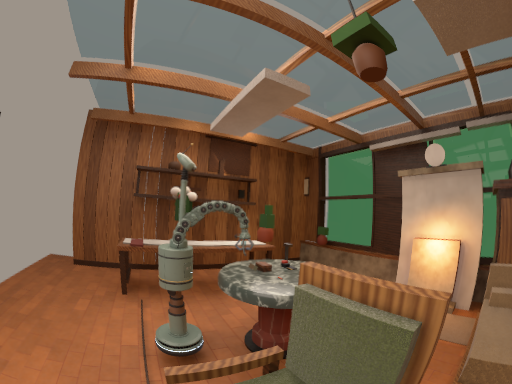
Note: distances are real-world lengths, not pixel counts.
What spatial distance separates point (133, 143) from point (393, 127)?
5.537 meters

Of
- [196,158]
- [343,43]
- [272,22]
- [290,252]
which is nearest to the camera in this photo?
[343,43]

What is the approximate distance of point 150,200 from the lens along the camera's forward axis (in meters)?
4.188

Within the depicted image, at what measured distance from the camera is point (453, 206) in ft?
7.429

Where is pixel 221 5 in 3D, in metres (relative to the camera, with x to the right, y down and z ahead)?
(-0.284, -1.533, 1.295)

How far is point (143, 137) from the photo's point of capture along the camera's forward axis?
415.2 centimetres

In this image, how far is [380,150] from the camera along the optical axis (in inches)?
160.52

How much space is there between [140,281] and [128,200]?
5.532 ft

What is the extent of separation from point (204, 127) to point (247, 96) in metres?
2.446

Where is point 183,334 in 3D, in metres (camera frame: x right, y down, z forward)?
(-0.633, 1.245, 1.530)

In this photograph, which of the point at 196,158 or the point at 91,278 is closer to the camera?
the point at 91,278

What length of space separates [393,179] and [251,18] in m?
3.867

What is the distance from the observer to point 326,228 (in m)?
4.990

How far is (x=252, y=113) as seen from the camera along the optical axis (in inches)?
109.93

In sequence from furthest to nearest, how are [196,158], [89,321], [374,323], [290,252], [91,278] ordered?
[290,252] → [196,158] → [91,278] → [89,321] → [374,323]

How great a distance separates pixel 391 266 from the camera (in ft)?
11.467

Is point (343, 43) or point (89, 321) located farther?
point (89, 321)

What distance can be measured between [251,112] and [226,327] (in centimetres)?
274.5

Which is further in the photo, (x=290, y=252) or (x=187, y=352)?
(x=290, y=252)

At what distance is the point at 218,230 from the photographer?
4.888m

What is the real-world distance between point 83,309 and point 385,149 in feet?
19.289

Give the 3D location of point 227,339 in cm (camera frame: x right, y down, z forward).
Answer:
(-30.6, 158.5, 193.5)

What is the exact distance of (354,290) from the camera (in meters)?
0.642
